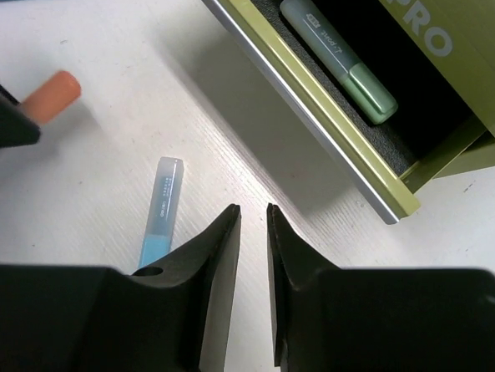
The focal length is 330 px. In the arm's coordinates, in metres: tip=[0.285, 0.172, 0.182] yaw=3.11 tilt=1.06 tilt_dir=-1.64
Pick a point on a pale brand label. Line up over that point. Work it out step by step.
Pale brand label: at (438, 42)
Where the gripper would land: (247, 223)
Offset right in the picture: about 0.100 m
Offset up in the picture: about 0.096 m
Picture right, in the arm's axes = (cos(yaw), sin(yaw)) = (cos(3.11), sin(3.11)) = (-1.000, 0.032)
Picture up, in the arm's axes = (-sin(yaw), cos(yaw)) = (-0.032, -1.000)
Move = offset right * picture right + offset up * picture up = 0.100 * (-1.000, 0.032) + 0.096 * (-0.032, -1.000) = (-0.103, -0.093) m
Goal = tip + move = (0.285, 0.172) + (-0.103, -0.093) = (0.182, 0.079) m
Length of the move = sqrt((-0.103)^2 + (-0.093)^2) = 0.139 m
Lined up already (within 0.02 m)? 0.139 >= 0.02, so no
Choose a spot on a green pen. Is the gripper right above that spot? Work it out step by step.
Green pen: at (299, 10)
Where the gripper would land: (247, 223)
Offset right in the picture: about 0.033 m
Offset up in the picture: about 0.154 m
Picture right, in the arm's axes = (cos(yaw), sin(yaw)) = (cos(3.11), sin(3.11)) = (-1.000, 0.032)
Picture up, in the arm's axes = (-sin(yaw), cos(yaw)) = (-0.032, -1.000)
Move = offset right * picture right + offset up * picture up = 0.033 * (-1.000, 0.032) + 0.154 * (-0.032, -1.000) = (-0.038, -0.153) m
Goal = tip + move = (0.285, 0.172) + (-0.038, -0.153) = (0.247, 0.019) m
Length of the move = sqrt((-0.038)^2 + (-0.153)^2) = 0.158 m
Lined up (within 0.02 m)? 0.158 >= 0.02, so no
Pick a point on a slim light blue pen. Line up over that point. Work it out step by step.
Slim light blue pen: at (169, 173)
Where the gripper would land: (247, 223)
Offset right in the picture: about -0.075 m
Offset up in the picture: about 0.046 m
Picture right, in the arm's axes = (cos(yaw), sin(yaw)) = (cos(3.11), sin(3.11)) = (-1.000, 0.032)
Picture up, in the arm's axes = (-sin(yaw), cos(yaw)) = (-0.032, -1.000)
Move = offset right * picture right + offset up * picture up = -0.075 * (-1.000, 0.032) + 0.046 * (-0.032, -1.000) = (0.074, -0.048) m
Goal = tip + move = (0.285, 0.172) + (0.074, -0.048) = (0.359, 0.124) m
Length of the move = sqrt(0.074^2 + (-0.048)^2) = 0.088 m
Lined up already (within 0.02 m)? 0.088 >= 0.02, so no
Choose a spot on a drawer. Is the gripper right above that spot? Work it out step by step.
Drawer: at (403, 150)
Where the gripper would land: (247, 223)
Offset right in the picture: about 0.116 m
Offset up in the picture: about 0.054 m
Picture right, in the arm's axes = (cos(yaw), sin(yaw)) = (cos(3.11), sin(3.11)) = (-1.000, 0.032)
Picture up, in the arm's axes = (-sin(yaw), cos(yaw)) = (-0.032, -1.000)
Move = offset right * picture right + offset up * picture up = 0.116 * (-1.000, 0.032) + 0.054 * (-0.032, -1.000) = (-0.118, -0.050) m
Goal = tip + move = (0.285, 0.172) + (-0.118, -0.050) = (0.167, 0.122) m
Length of the move = sqrt((-0.118)^2 + (-0.050)^2) = 0.128 m
Lined up (within 0.02 m)? 0.128 >= 0.02, so no
